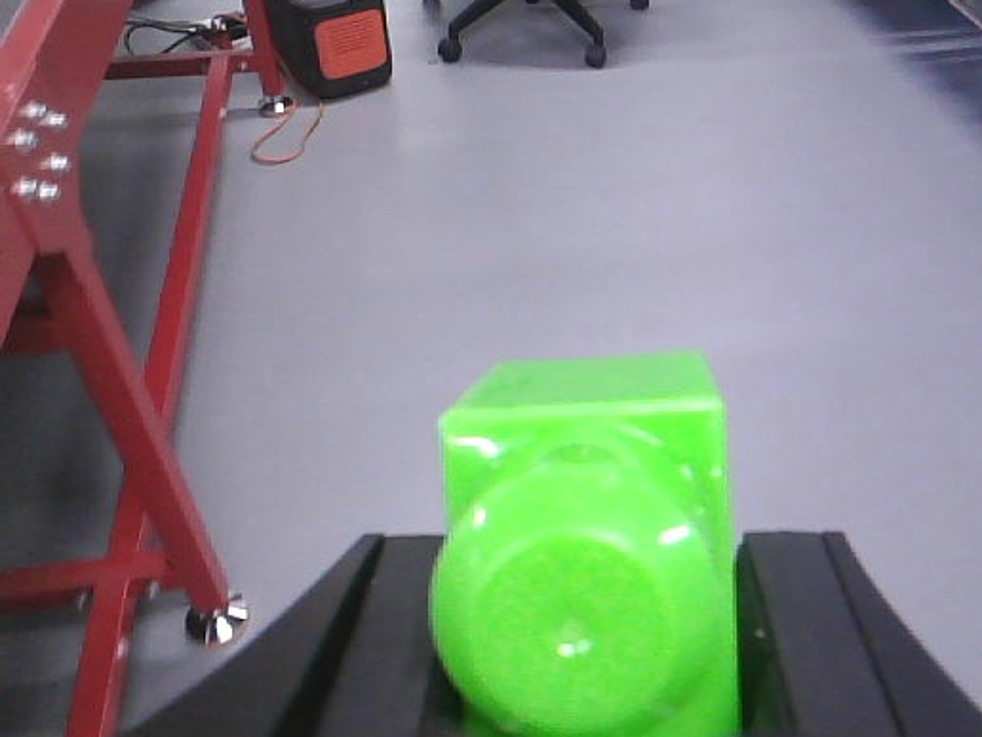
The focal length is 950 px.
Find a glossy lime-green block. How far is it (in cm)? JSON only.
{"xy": [585, 598], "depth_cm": 8.5}
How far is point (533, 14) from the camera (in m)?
2.635
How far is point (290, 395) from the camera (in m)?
1.570
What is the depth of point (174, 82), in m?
2.308
